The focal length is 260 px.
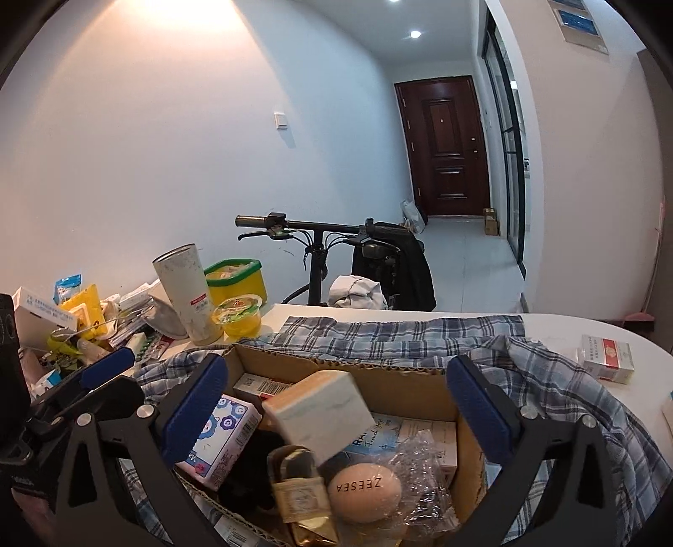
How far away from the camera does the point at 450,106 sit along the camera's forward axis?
2.783 m

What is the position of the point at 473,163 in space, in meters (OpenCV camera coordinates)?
(1.975, -1.680, 3.033)

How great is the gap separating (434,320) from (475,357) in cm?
10.6

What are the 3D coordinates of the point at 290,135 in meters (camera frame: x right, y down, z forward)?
(-0.237, -0.770, 1.196)

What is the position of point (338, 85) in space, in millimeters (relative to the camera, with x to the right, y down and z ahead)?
(26, -1513, 1584)

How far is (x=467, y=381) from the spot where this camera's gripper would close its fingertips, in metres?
0.067

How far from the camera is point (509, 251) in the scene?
7.294ft

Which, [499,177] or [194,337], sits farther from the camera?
[499,177]

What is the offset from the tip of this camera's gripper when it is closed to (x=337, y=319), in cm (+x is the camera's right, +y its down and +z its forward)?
(0.2, 2.6, 28.4)

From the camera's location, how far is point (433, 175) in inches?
133.70

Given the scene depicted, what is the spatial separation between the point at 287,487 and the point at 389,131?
10.830 feet

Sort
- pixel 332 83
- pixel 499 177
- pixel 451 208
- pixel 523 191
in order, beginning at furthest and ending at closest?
1. pixel 451 208
2. pixel 499 177
3. pixel 523 191
4. pixel 332 83

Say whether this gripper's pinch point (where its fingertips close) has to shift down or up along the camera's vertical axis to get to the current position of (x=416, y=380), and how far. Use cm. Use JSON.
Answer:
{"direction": "down", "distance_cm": 3.0}

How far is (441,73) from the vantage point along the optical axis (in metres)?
2.542

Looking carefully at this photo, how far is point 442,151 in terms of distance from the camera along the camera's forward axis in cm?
317.0

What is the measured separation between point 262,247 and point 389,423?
40.79 inches

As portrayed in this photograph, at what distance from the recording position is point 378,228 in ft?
2.228

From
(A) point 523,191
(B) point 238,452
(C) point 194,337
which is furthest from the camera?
(A) point 523,191

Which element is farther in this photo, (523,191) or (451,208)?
(451,208)

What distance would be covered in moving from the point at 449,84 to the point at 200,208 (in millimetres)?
3746

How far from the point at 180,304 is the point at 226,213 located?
0.650m

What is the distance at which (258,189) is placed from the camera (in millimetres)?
1054

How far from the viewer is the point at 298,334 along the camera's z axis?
1.285ft

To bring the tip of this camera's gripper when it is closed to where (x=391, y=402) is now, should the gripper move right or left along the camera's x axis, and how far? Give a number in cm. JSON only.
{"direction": "right", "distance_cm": 4.1}

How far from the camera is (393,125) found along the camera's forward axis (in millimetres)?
2819

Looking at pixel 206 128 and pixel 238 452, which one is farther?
pixel 206 128

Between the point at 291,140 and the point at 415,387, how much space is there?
1.362m
